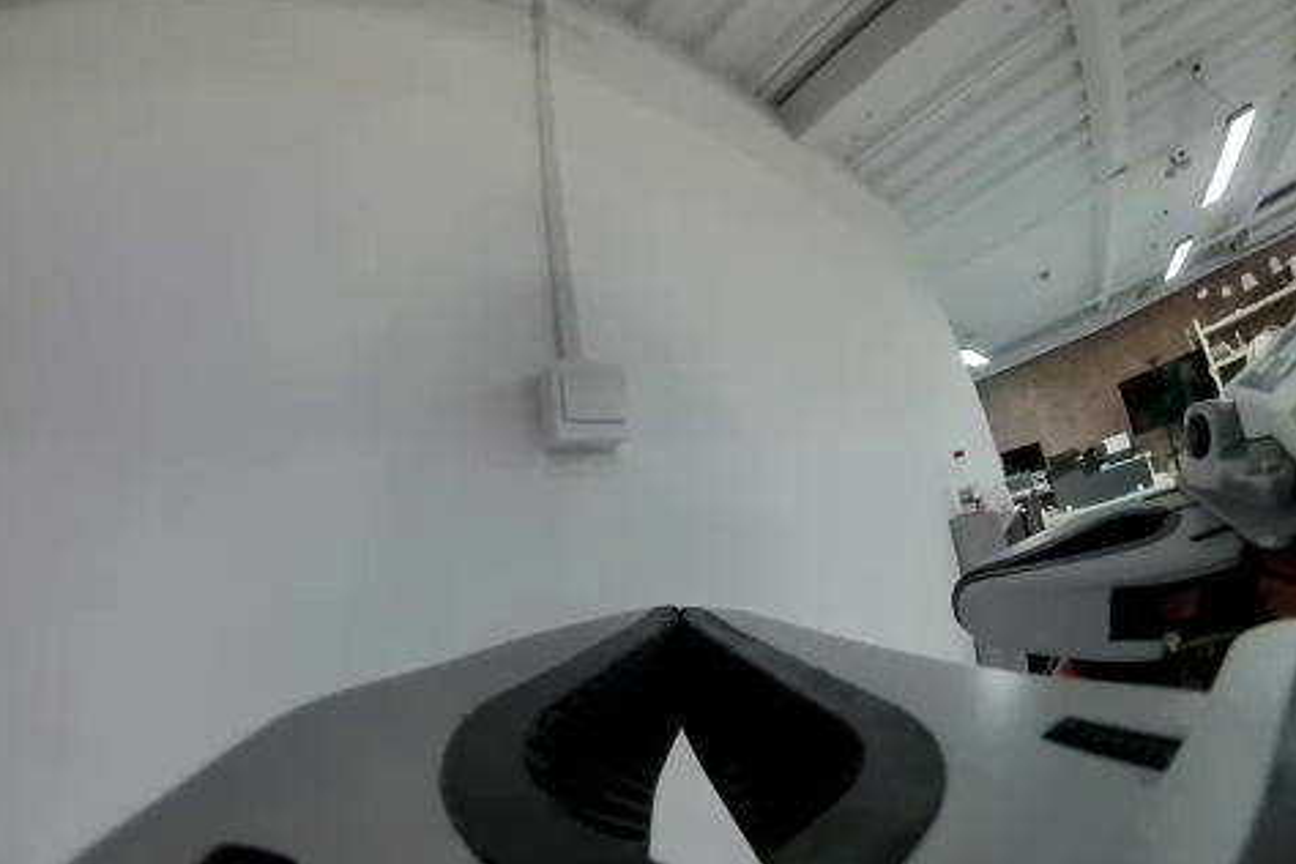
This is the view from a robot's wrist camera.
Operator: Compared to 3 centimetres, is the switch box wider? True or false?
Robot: true
